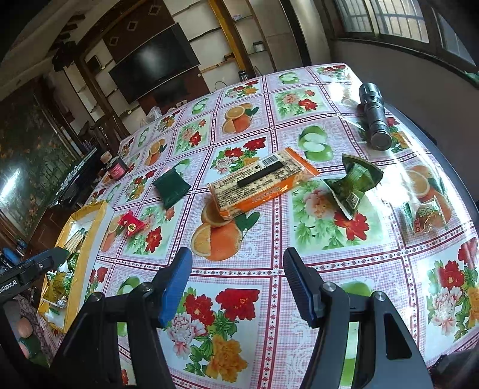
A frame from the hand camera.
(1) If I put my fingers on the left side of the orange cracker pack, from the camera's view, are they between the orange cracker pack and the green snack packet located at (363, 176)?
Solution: no
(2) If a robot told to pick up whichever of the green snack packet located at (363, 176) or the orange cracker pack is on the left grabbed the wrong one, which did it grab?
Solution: the green snack packet
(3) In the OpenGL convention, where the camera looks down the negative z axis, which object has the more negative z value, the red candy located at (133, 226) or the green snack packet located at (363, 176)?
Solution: the red candy
